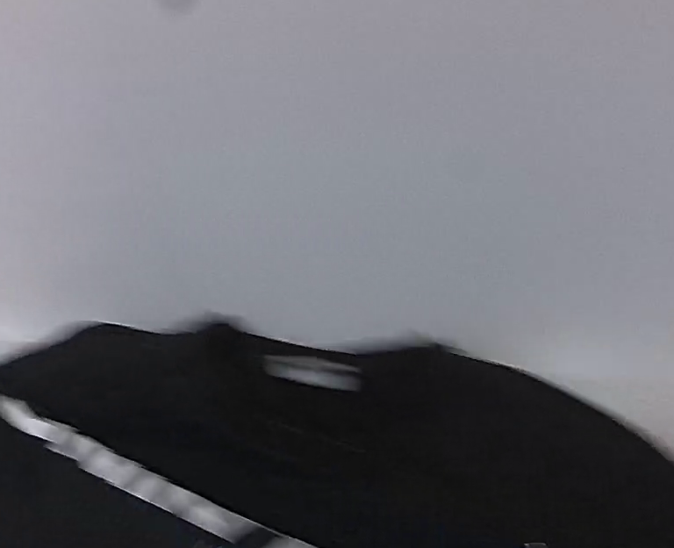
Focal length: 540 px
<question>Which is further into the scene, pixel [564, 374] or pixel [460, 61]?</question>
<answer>Pixel [564, 374].</answer>
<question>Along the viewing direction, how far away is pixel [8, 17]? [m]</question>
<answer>Roughly 0.30m.</answer>
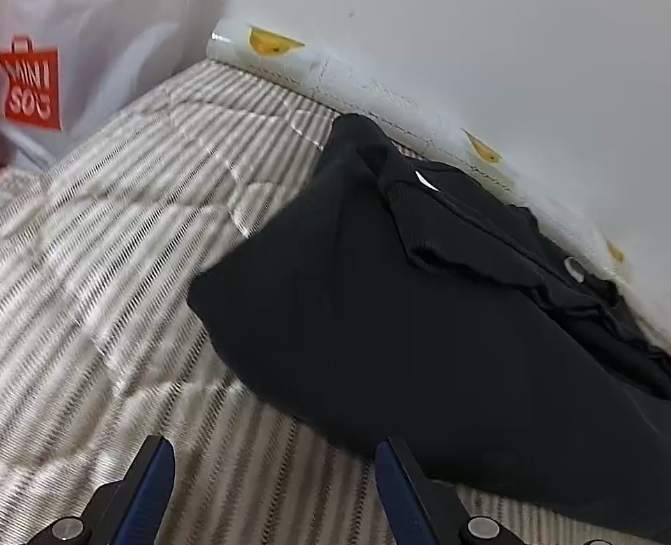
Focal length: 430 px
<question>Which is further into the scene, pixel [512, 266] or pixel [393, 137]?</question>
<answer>Pixel [393, 137].</answer>
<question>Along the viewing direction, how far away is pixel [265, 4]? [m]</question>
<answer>Roughly 0.39m.</answer>
